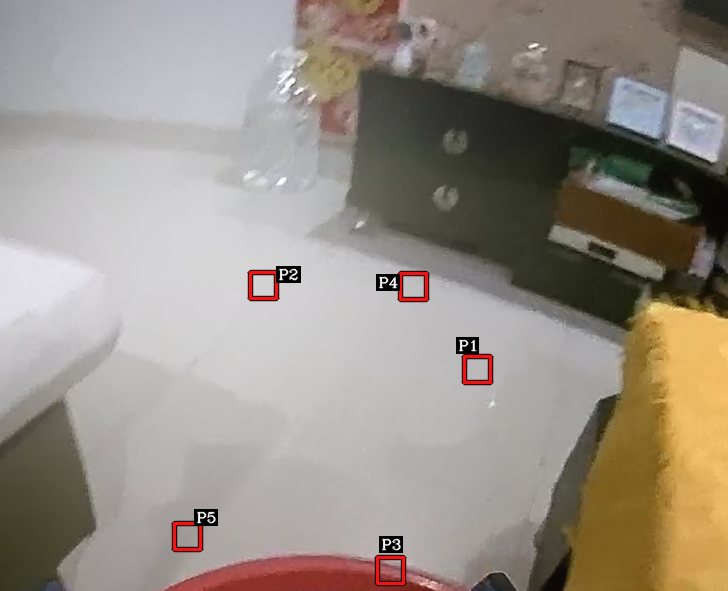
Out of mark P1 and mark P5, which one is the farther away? Mark P1.
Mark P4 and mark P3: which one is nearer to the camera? Mark P3.
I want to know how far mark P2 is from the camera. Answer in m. 1.29 m.
